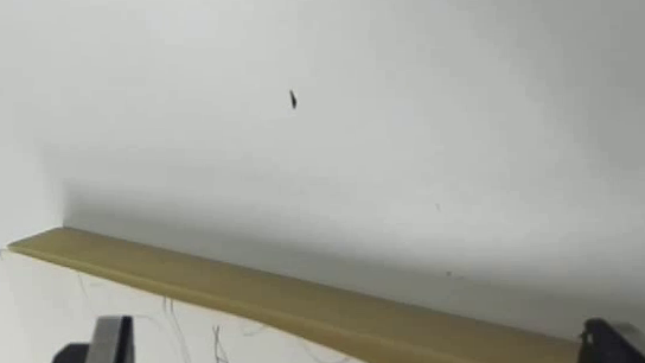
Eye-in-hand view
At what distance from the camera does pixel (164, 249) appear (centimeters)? 26.9
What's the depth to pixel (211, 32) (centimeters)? 23.1
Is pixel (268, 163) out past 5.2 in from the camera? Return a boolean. true
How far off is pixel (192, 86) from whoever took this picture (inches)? 9.5
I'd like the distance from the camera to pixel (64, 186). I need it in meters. 0.295
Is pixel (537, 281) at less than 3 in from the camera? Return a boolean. false
